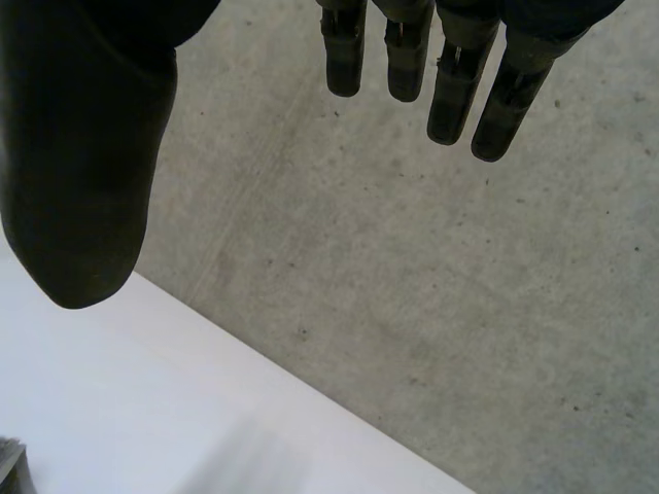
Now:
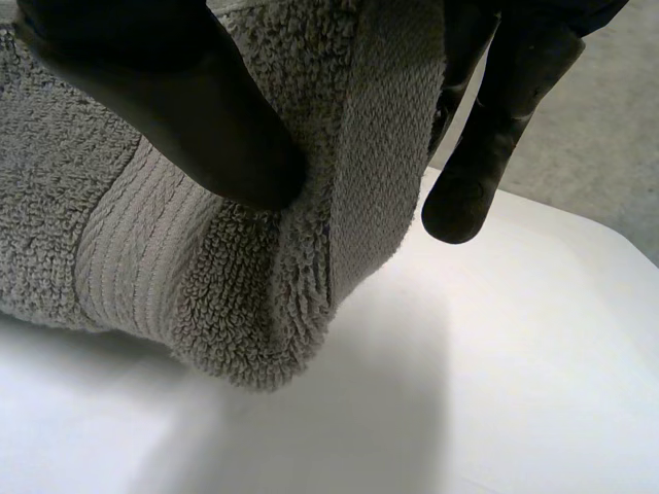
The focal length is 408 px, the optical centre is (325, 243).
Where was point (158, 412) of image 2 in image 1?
out of view
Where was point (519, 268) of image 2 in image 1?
out of view
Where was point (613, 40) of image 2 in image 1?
[514, 357]
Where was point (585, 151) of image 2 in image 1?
[487, 438]
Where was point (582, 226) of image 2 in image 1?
out of view
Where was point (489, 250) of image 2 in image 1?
out of view
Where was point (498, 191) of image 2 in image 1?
[410, 457]
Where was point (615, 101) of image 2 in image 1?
[514, 404]
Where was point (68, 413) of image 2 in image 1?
out of view
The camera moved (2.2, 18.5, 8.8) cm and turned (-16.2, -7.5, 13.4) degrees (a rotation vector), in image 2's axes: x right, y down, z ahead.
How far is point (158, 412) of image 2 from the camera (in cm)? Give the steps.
Match in image 1: out of view, so can't triangulate
Estimated depth ≈ 15.7 cm
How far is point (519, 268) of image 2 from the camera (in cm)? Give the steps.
Match in image 1: out of view, so can't triangulate
Estimated depth ≈ 36.4 cm
